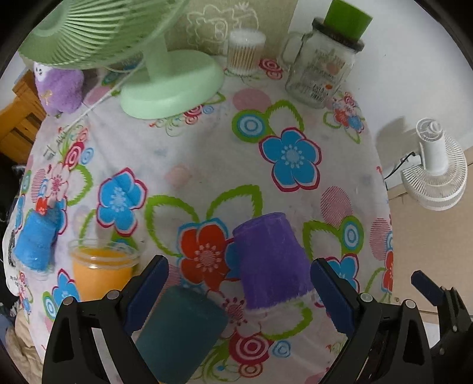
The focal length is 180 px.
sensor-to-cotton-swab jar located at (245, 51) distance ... 201 millimeters
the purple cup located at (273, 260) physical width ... 58 millimeters
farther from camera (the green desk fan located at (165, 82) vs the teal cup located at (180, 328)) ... the green desk fan
